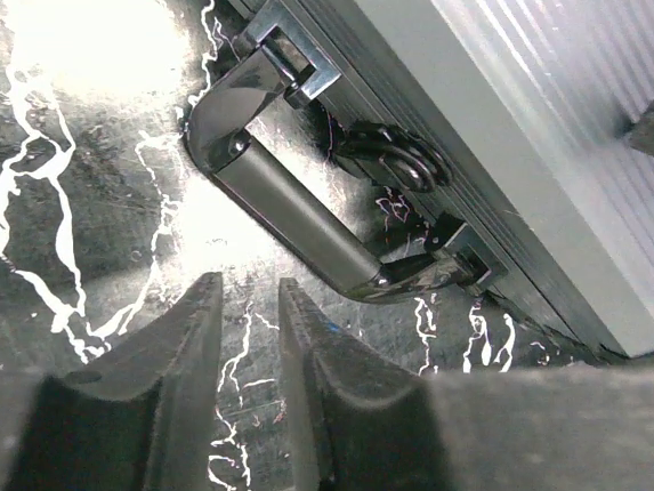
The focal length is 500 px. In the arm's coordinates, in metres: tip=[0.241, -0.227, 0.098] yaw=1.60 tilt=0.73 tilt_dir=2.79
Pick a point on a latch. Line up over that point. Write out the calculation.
Latch: at (380, 154)
Spot straight below the gripper: (194, 232)
Offset right in the picture ≈ 0.061 m
Offset up in the picture ≈ 0.037 m
Picture right, in the arm's axes = (cos(yaw), sin(yaw)) = (cos(1.60), sin(1.60)) = (-0.029, 1.000)
Picture up, in the arm's axes = (-sin(yaw), cos(yaw)) = (-1.000, -0.029)
Move = offset right * picture right + offset up * picture up = 0.061 * (-0.029, 1.000) + 0.037 * (-1.000, -0.029) = (-0.039, 0.060) m
Goal = tip + move = (0.241, -0.227) + (-0.039, 0.060) = (0.202, -0.167) m
Length of the move = sqrt((-0.039)^2 + 0.060^2) = 0.072 m
Already lined up (within 0.02 m)? 0.072 >= 0.02, so no
